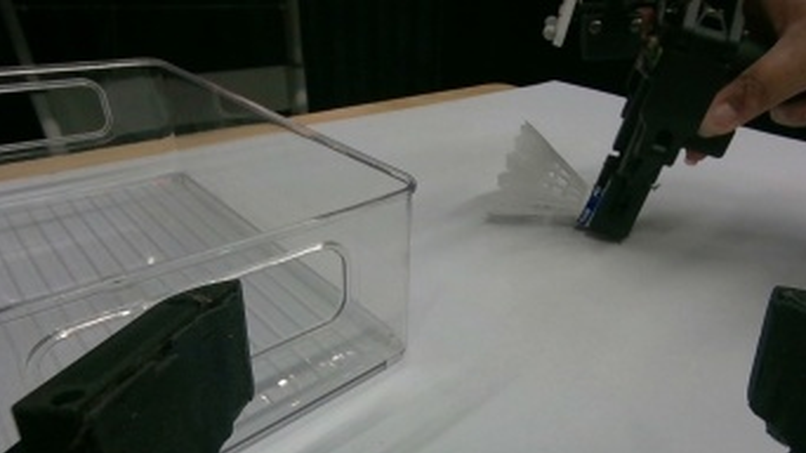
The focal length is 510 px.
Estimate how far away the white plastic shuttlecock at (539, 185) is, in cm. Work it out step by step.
Actual span ≈ 5.3 cm
Endpoints: (508, 170), (582, 205)
Apparent span = sqrt((582 - 508)^2 + (205 - 170)^2) = 82 px
Depth = focal length * actual span / apparent span = 510 * 5.3 / 82 = 33.0 cm
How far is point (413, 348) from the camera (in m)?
0.23
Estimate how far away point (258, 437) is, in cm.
17.8
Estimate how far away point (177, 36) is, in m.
1.44
